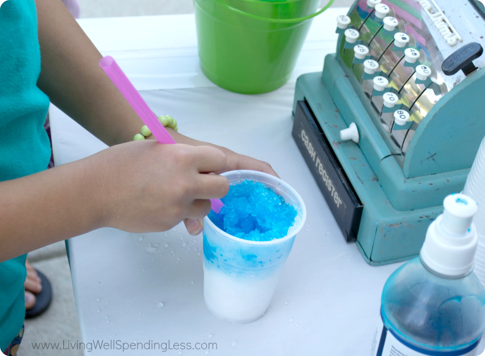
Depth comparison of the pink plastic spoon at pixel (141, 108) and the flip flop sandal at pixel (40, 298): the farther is the flip flop sandal.
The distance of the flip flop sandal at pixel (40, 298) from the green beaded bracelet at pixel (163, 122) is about 43 centimetres.
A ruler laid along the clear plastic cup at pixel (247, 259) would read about 12 centimetres.
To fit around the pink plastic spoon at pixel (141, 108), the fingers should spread 1 centimetre.
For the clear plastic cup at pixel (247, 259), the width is 6 centimetres.
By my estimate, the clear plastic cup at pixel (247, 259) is 49 centimetres from the camera.
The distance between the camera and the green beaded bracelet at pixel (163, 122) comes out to 60 centimetres.
